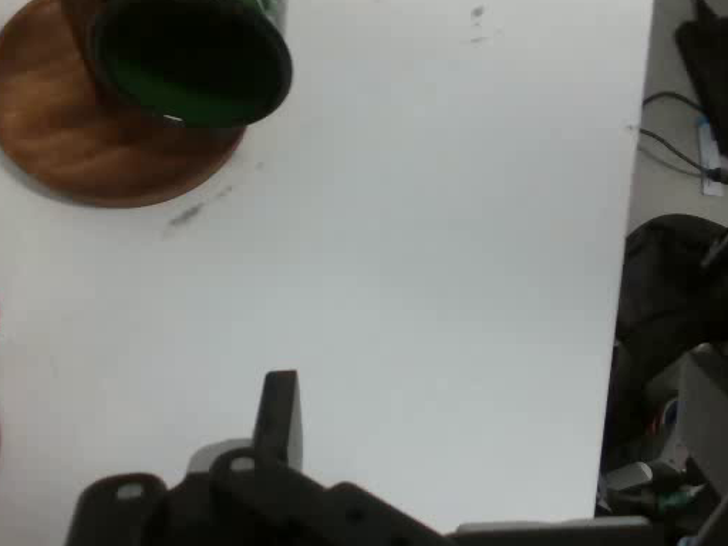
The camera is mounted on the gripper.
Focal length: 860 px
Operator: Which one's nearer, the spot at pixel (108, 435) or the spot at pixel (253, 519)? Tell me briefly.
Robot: The spot at pixel (253, 519), it seems.
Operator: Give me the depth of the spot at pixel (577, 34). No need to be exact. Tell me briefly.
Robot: It's about 0.54 meters away.
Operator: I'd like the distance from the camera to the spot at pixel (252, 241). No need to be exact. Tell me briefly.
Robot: 0.46 meters from the camera.
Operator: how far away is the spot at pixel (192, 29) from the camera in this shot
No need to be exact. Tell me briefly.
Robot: It's roughly 0.42 meters from the lens.
